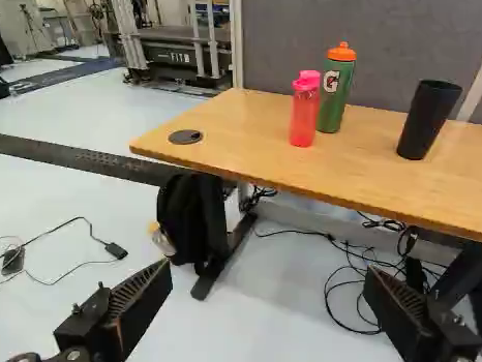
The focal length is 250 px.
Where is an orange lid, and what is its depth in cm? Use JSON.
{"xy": [343, 53], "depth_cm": 59.8}
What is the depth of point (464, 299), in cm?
107.6
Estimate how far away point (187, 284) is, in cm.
112.2
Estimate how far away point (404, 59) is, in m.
0.821
